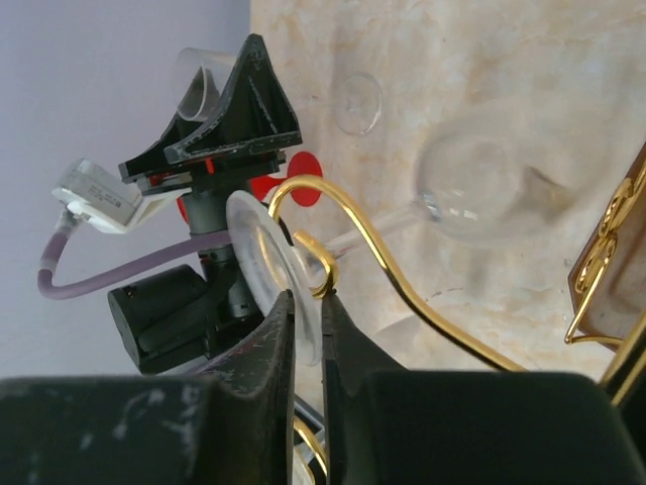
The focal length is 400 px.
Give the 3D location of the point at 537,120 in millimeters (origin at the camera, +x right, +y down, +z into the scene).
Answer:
(175, -102, 319)

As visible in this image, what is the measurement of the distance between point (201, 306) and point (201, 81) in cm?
18.7

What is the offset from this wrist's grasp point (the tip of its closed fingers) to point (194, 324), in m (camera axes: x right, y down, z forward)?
(-0.091, 0.038, 0.143)

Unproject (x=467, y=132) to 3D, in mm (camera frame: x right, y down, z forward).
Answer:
(134, -104, 363)

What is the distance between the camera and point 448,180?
0.386m

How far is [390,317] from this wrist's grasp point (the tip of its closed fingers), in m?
0.337

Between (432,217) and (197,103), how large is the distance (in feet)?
0.814

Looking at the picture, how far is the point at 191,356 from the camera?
30.7cm

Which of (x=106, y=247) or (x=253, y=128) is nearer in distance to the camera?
(x=253, y=128)

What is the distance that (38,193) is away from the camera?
0.511 m

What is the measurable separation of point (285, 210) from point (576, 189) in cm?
37.6

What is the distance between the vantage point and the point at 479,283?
0.380m

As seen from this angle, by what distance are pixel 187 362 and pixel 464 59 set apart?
0.352 metres

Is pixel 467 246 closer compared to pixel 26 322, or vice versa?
pixel 467 246

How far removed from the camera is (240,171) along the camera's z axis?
292 millimetres

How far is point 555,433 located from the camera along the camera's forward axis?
0.031 metres

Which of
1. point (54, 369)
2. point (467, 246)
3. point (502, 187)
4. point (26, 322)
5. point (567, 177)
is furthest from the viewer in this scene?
point (54, 369)

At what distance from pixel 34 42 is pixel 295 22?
313 mm

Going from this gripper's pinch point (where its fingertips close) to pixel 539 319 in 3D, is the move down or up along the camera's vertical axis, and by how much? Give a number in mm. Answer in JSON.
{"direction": "down", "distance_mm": 44}

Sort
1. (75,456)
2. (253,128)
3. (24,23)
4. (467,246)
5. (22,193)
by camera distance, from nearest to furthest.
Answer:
(75,456)
(253,128)
(467,246)
(24,23)
(22,193)

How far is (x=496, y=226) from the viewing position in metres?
0.359

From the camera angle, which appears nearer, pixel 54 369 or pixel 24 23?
pixel 24 23

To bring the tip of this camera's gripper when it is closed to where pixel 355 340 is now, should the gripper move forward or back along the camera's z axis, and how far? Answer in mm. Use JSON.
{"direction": "back", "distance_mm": 53}

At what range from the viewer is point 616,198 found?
0.948 feet

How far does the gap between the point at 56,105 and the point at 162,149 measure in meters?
0.289

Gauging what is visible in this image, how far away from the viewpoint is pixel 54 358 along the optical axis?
1.910 ft

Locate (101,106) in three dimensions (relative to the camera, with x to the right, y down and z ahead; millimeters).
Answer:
(-301, -189, 531)
